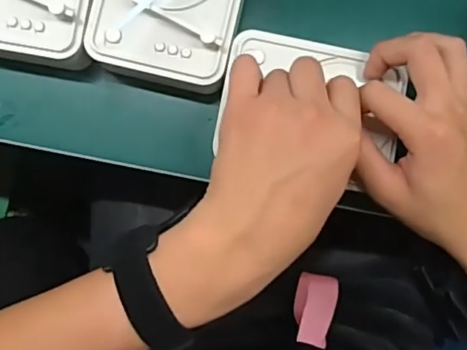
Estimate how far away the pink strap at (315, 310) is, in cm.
49.7
